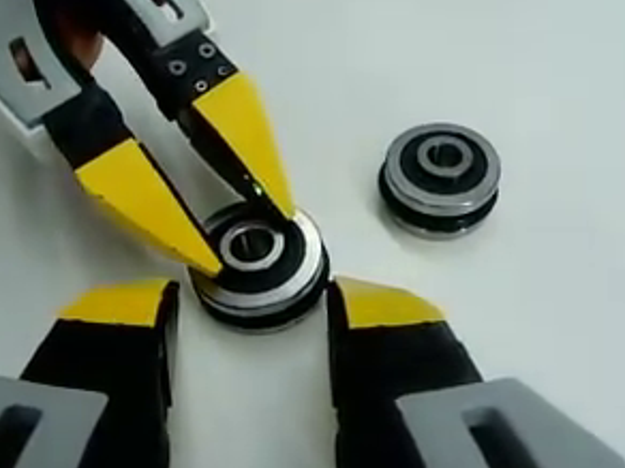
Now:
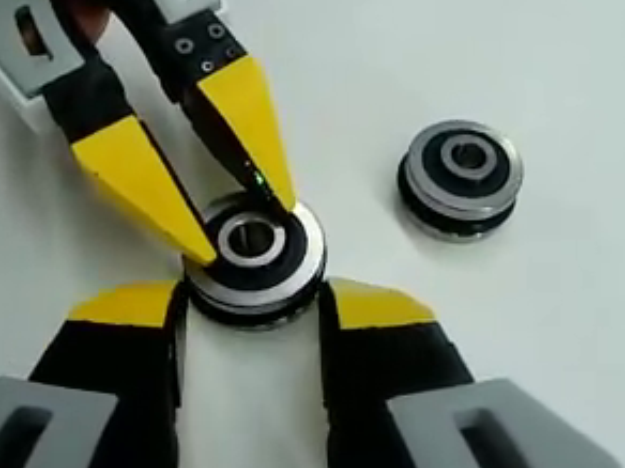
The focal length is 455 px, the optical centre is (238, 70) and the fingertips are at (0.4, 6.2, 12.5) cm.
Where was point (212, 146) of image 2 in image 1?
[212, 161]
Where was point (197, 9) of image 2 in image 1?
[187, 30]
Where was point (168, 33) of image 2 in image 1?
[160, 55]
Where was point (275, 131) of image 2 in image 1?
[271, 143]
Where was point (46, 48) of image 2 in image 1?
[41, 76]
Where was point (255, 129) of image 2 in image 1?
[252, 142]
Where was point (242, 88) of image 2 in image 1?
[237, 104]
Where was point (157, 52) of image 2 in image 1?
[151, 74]
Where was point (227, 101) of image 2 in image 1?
[223, 118]
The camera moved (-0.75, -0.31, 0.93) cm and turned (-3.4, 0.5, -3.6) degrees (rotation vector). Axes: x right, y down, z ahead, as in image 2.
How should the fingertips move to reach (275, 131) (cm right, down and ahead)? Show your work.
Match in image 1: (271, 143)
Lens distortion: small
With the camera's turn undone = (271, 143) rotated by (3.4, -0.5, 3.6) degrees = (263, 117)
Parallax in y = 117 - 131 = -14 px
Pixels from centre = 117 - 70 = 47 px
Depth = (focal length * move down - pixels from centre * move ahead) / parallax = (455 * (-0.31) - 47 * 0.93) / (-14) = (-141.05 - 43.71) / (-14) = -184.76 / (-14) = 13.2 cm
Right of the camera = (x - centre x) * depth / focal length = (275 - 238) * 13.2 / 455 = 1.1 cm
Down from the camera = (y - centre y) * depth / focal length = (131 - 70) * 13.2 / 455 = 1.8 cm
Offset = (right, down, depth) - fingertips = (1.1, 1.8, 13.2) - (0.4, 6.2, 12.5) = (0.7, -4.4, 0.7) cm
Is that point where the fingertips would close? no
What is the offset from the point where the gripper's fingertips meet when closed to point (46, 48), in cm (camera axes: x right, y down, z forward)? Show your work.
Match in image 1: (41, 76)
Lens distortion: too large to triangulate
Estimated depth: about 13.1 cm
Right of the camera: about -5.9 cm
Down from the camera: about -0.7 cm
Offset = (right, down, depth) - fingertips = (-5.9, -0.7, 13.1) - (0.4, 6.2, 12.5) = (-6.3, -6.9, 0.6) cm
Is that point where the fingertips would close? no
